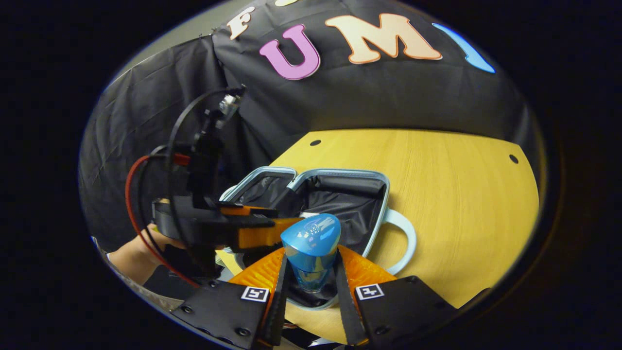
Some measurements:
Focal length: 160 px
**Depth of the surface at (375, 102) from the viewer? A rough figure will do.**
about 21 inches

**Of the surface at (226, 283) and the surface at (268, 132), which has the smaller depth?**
the surface at (226, 283)

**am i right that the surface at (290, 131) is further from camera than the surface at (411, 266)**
yes

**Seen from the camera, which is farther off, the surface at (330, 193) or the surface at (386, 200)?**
the surface at (330, 193)

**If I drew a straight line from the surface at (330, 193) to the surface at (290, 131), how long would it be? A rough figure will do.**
about 24 inches

